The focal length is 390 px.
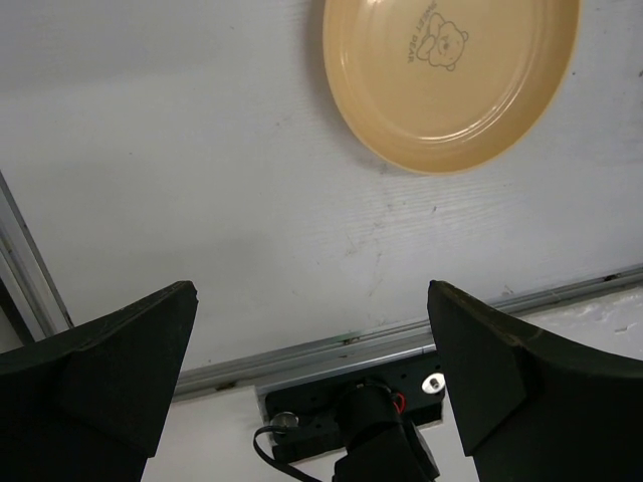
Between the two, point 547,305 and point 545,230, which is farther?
point 547,305

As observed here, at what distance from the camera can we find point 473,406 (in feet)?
0.349

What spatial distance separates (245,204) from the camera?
1.046 feet

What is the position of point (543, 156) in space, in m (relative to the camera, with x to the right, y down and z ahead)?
(0.201, -0.084, 0.359)

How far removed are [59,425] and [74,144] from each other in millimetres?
259

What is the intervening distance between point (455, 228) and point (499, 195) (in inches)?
2.00

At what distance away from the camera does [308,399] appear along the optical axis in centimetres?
41.8

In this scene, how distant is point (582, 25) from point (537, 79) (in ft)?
0.202

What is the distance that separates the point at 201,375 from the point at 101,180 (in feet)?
0.659

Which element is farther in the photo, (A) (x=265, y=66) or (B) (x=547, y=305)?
(B) (x=547, y=305)

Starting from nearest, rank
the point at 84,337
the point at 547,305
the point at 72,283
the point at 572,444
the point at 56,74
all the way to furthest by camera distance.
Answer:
the point at 572,444 < the point at 84,337 < the point at 56,74 < the point at 72,283 < the point at 547,305

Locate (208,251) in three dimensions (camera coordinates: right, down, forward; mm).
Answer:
(-97, 4, 329)

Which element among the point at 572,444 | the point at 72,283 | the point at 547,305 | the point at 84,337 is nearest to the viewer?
the point at 572,444

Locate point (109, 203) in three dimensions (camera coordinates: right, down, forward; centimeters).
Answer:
(-16.4, -3.3, 29.7)

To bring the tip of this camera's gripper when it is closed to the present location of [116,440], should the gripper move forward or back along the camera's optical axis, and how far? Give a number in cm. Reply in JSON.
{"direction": "back", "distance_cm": 5.4}

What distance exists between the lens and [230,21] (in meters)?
0.266

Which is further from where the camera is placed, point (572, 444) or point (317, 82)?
point (317, 82)

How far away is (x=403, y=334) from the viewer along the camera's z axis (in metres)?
0.412

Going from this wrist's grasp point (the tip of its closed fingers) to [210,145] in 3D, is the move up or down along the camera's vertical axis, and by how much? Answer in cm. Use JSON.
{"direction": "up", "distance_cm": 9.3}

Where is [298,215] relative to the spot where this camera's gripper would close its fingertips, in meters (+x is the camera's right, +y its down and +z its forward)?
(-0.016, -0.043, 0.183)

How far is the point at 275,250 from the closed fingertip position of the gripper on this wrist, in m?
0.195

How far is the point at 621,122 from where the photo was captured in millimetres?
363

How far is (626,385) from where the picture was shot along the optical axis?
52 millimetres

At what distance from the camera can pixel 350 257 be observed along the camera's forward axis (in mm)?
359

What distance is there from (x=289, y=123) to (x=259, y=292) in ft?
0.491

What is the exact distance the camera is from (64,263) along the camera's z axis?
1.010 feet

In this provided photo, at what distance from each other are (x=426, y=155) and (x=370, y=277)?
12.3cm
